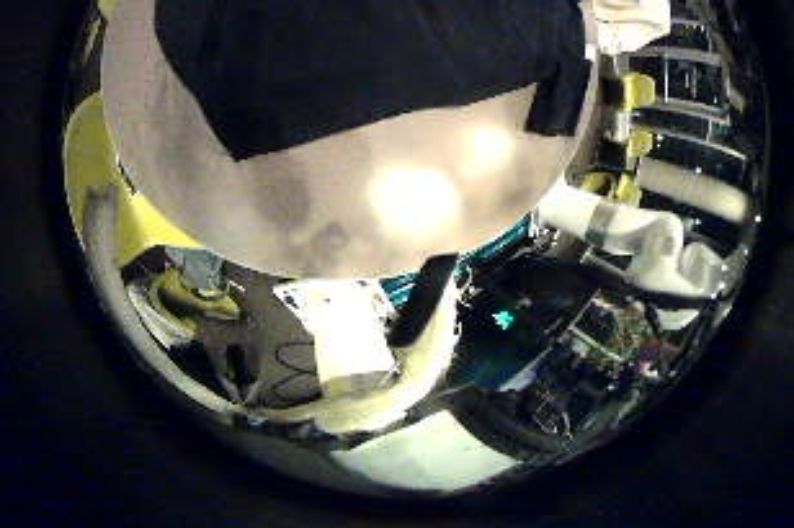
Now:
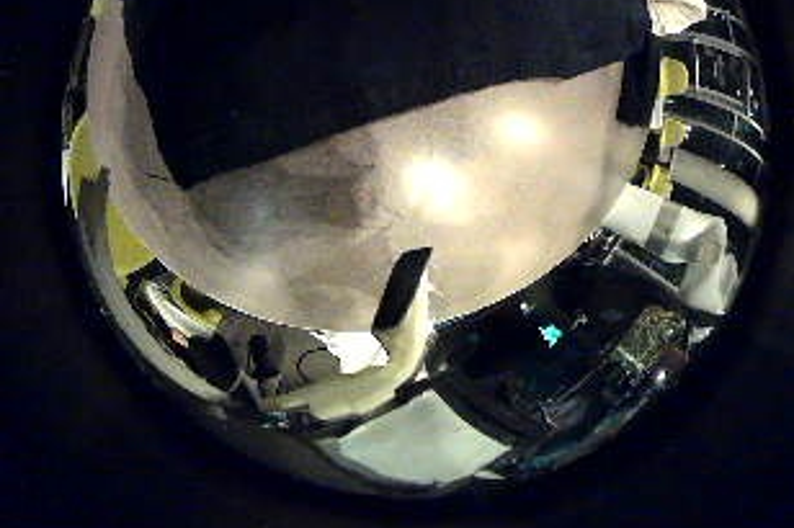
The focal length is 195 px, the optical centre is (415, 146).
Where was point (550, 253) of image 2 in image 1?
[471, 230]
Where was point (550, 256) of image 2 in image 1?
[472, 232]
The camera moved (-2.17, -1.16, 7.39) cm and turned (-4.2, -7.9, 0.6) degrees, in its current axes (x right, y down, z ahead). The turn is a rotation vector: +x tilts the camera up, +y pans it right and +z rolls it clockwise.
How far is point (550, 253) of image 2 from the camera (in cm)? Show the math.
Match in image 1: (471, 230)
Lens distortion: too large to triangulate
Depth ≈ 13.3 cm
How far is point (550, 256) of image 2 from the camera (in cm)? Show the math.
Match in image 1: (472, 232)
Lens distortion: too large to triangulate
Depth ≈ 13.5 cm
